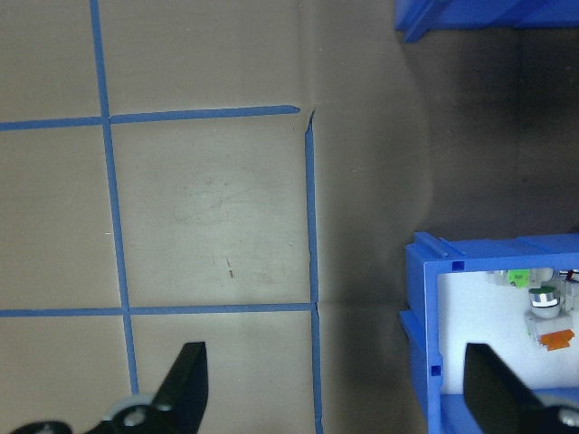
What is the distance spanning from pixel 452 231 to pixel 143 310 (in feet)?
1.274

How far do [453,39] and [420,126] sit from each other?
0.318 ft

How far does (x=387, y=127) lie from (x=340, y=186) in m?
0.085

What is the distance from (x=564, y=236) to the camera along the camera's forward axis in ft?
1.519

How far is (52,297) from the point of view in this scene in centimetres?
53.1

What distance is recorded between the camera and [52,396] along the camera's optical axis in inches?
21.77

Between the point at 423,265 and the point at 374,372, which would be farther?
the point at 374,372

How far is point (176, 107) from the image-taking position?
19.04 inches

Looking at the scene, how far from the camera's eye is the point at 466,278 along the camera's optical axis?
0.461 meters

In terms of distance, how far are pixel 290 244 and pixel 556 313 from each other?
291 millimetres

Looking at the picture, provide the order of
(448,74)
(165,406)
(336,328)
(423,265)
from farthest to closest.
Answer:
(336,328), (448,74), (423,265), (165,406)

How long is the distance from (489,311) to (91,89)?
0.519 metres

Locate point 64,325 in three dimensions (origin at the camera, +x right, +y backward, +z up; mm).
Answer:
(-293, -536, -139)

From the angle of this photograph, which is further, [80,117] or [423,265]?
[80,117]

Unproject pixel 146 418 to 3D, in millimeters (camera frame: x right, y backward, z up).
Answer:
(-36, -101, -49)

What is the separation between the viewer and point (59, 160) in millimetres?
502

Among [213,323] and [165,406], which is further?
[213,323]

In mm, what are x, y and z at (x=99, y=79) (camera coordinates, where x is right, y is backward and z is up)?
(-224, -484, 160)

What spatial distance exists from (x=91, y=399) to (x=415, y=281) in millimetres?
443

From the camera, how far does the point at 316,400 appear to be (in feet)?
1.729

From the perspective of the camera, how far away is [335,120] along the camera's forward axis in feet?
1.554

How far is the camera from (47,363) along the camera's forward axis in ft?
1.790

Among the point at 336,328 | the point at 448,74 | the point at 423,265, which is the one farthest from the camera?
the point at 336,328
